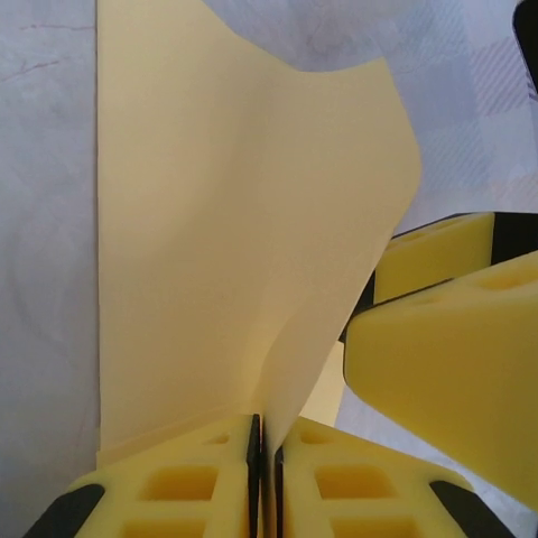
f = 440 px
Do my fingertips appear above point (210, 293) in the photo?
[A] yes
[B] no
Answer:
B
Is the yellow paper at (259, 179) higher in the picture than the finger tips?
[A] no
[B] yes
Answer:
B
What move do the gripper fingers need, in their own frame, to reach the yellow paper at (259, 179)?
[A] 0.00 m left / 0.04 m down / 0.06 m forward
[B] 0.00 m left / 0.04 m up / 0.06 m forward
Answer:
B
